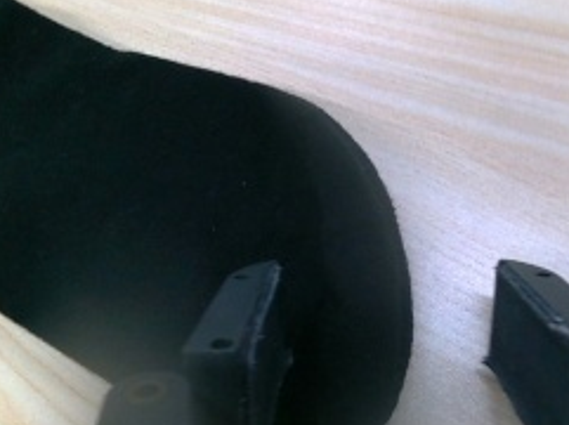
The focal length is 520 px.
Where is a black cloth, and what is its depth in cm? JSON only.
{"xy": [76, 175], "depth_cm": 13.4}
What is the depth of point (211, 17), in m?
0.160
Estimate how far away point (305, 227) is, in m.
0.107
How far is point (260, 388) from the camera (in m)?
0.075
